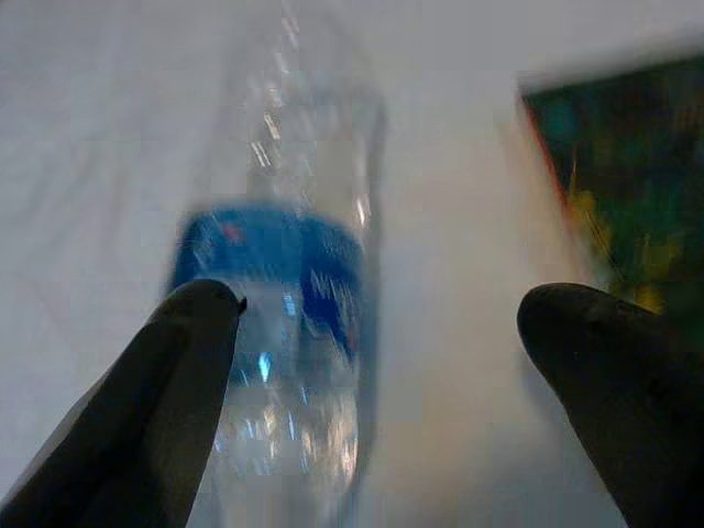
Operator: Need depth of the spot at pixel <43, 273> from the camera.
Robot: about 22.1 cm
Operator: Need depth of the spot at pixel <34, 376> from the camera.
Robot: about 18.6 cm
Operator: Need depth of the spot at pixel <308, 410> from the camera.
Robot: about 13.5 cm
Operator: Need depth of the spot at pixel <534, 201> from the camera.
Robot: about 16.2 cm
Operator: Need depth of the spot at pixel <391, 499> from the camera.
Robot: about 12.5 cm
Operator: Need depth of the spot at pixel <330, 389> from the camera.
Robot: about 13.6 cm
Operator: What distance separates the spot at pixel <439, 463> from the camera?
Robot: about 12.4 cm
